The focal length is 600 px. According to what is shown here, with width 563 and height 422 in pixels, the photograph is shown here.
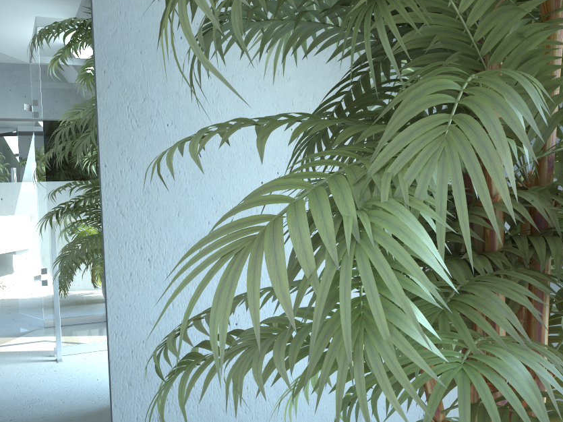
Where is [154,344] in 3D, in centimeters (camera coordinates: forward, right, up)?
(170, -37, -38)

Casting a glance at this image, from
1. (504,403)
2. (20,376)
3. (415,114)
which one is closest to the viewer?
(415,114)

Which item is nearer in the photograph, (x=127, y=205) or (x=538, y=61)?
(x=538, y=61)

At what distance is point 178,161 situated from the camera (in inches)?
68.0

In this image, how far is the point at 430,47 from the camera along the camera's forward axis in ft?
2.44

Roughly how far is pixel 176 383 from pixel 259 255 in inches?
52.8

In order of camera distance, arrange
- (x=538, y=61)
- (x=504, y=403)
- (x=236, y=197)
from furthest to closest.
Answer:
(x=236, y=197)
(x=504, y=403)
(x=538, y=61)

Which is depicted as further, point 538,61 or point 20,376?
point 20,376

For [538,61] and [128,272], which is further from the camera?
[128,272]

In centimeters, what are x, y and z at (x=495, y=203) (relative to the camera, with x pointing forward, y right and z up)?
(77, 27, 1)

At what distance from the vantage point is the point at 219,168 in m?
1.78

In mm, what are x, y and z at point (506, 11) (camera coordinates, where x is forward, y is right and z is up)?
(673, 246, 219)

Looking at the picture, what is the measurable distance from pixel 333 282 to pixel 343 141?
1.41 feet

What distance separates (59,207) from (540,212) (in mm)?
1260

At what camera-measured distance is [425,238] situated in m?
0.52

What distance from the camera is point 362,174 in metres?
0.59

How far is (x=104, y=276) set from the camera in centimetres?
165

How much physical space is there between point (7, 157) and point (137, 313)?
0.55 m

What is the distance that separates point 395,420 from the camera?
2.06m

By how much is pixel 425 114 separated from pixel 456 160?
0.68m

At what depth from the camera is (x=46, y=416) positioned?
159 centimetres

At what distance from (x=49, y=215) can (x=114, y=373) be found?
474 millimetres

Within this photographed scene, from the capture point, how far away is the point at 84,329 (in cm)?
163
